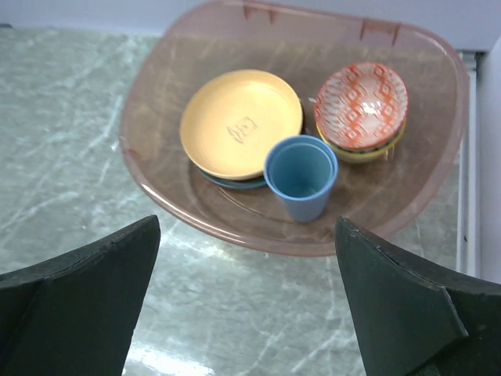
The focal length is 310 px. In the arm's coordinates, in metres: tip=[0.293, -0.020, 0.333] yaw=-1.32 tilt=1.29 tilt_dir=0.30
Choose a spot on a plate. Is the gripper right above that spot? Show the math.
Plate: at (246, 110)
Going straight down, the gripper lands at: (293, 288)
Gap right in the picture ≈ -0.066 m
Gap up in the picture ≈ 0.285 m
Picture right, in the arm's axes = (cos(yaw), sin(yaw)) = (cos(-1.32), sin(-1.32)) = (0.248, -0.969)
Picture up, in the arm's axes = (-sin(yaw), cos(yaw)) = (0.969, 0.248)
Move = gap right × picture right + gap up × picture up = -0.066 × (0.248, -0.969) + 0.285 × (0.969, 0.248) = (0.260, 0.135) m
New position = tip + move = (0.293, -0.020) + (0.260, 0.135) = (0.553, 0.115) m
Distance to move = √(0.260² + 0.135²) = 0.293 m
Lined up (within 0.02 m)? 0.293 ≥ 0.02, so no
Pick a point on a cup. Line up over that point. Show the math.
Cup: at (301, 168)
Going straight down, the gripper lands at: (293, 288)
Gap right in the picture ≈ 0.022 m
Gap up in the picture ≈ 0.158 m
Picture right, in the arm's axes = (cos(yaw), sin(yaw)) = (cos(-1.32), sin(-1.32)) = (0.248, -0.969)
Picture up, in the arm's axes = (-sin(yaw), cos(yaw)) = (0.969, 0.248)
Move = gap right × picture right + gap up × picture up = 0.022 × (0.248, -0.969) + 0.158 × (0.969, 0.248) = (0.159, 0.018) m
New position = tip + move = (0.293, -0.020) + (0.159, 0.018) = (0.452, -0.002) m
Distance to move = √(0.159² + 0.018²) = 0.160 m
Lined up already (within 0.02 m)? 0.160 ≥ 0.02, so no
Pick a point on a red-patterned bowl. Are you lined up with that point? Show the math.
Red-patterned bowl: at (362, 101)
Going straight down, the gripper lands at: (293, 288)
Gap right in the picture ≈ 0.115 m
Gap up in the picture ≈ 0.249 m
Picture right, in the arm's axes = (cos(yaw), sin(yaw)) = (cos(-1.32), sin(-1.32)) = (0.248, -0.969)
Picture up, in the arm's axes = (-sin(yaw), cos(yaw)) = (0.969, 0.248)
Move = gap right × picture right + gap up × picture up = 0.115 × (0.248, -0.969) + 0.249 × (0.969, 0.248) = (0.270, -0.050) m
New position = tip + move = (0.293, -0.020) + (0.270, -0.050) = (0.563, -0.070) m
Distance to move = √(0.270² + (-0.050)²) = 0.275 m
Lined up (within 0.02 m)? 0.275 ≥ 0.02, so no
